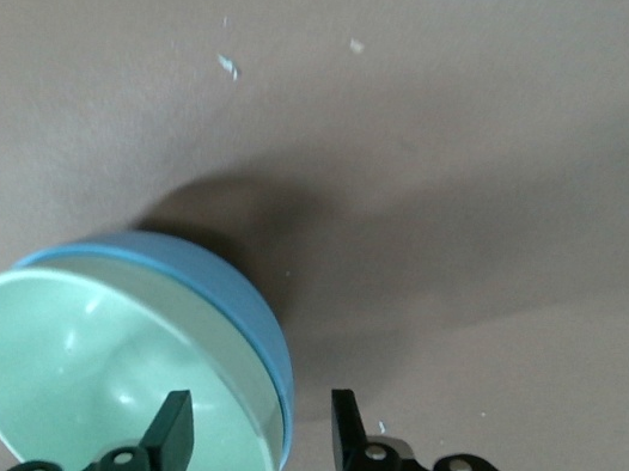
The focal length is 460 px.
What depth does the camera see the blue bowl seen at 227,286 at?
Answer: About 6.5 inches.
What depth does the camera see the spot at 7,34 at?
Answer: About 7.3 inches.
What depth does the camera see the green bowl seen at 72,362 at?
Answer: About 8.2 inches.
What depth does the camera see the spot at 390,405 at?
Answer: About 8.9 inches.
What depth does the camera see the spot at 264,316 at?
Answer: About 6.9 inches.
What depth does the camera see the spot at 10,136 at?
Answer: About 8.1 inches.
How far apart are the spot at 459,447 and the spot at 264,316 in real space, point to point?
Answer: About 5.1 inches.
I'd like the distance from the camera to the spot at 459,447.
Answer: About 9.0 inches.
